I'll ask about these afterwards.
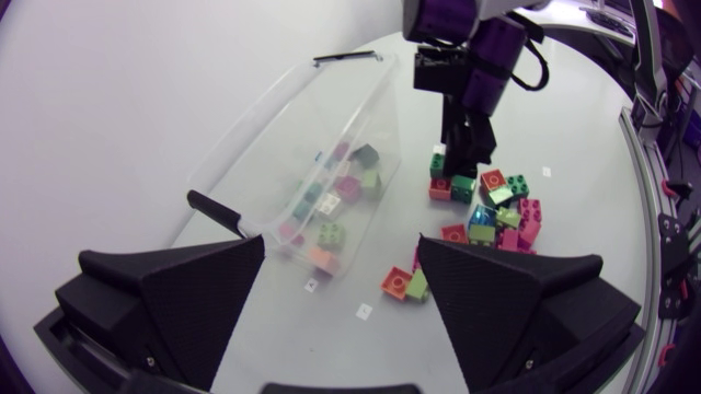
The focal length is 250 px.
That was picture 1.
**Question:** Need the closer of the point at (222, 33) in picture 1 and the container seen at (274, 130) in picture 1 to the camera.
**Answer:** The container seen at (274, 130) in picture 1 is closer.

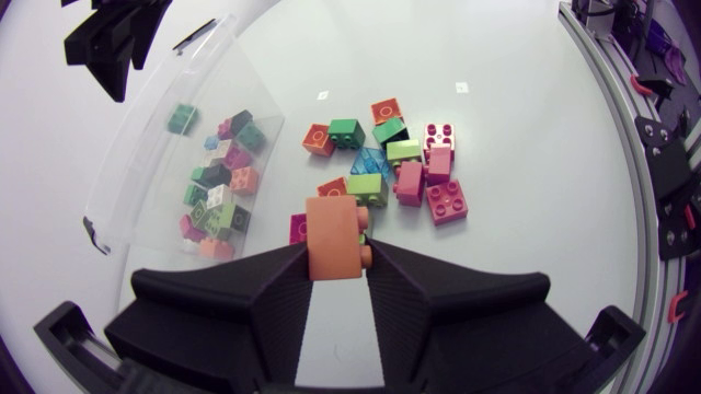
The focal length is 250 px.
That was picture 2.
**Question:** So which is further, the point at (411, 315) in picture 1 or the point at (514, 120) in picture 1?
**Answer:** Farther: the point at (514, 120) in picture 1

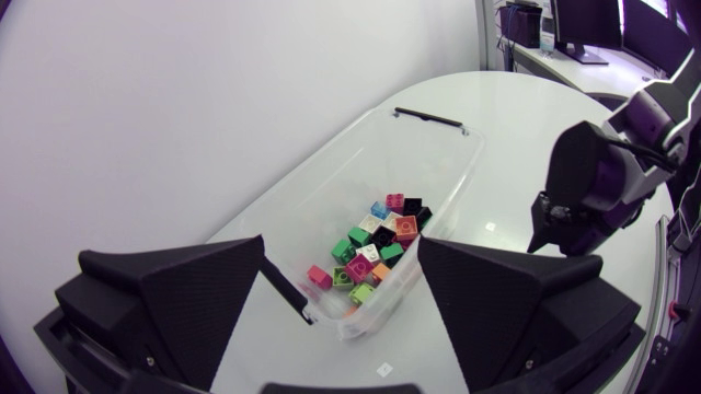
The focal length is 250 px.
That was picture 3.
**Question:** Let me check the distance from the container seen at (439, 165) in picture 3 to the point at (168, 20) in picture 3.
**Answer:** Approximately 53.4 cm.

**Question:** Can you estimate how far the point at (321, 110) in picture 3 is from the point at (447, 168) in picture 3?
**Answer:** The distance is about 38.9 cm.

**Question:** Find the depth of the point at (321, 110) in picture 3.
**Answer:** 63.0 cm, roughly.

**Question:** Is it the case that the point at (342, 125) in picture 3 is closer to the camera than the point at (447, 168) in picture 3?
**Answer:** Nope.

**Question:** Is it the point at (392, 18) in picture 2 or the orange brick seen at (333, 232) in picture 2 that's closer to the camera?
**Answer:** I'd say the orange brick seen at (333, 232) in picture 2.

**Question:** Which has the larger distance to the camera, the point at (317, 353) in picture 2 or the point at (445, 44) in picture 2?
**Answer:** The point at (445, 44) in picture 2 is the farther one.

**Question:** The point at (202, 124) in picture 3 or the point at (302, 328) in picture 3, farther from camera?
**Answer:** The more distant is the point at (202, 124) in picture 3.

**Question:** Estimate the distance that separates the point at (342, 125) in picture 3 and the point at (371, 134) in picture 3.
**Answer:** 33.2 cm

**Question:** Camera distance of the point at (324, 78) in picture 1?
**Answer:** Approximately 38.0 cm.

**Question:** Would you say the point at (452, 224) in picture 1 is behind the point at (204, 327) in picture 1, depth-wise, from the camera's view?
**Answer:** Yep.

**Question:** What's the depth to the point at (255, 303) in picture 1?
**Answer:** Close to 32.3 cm.

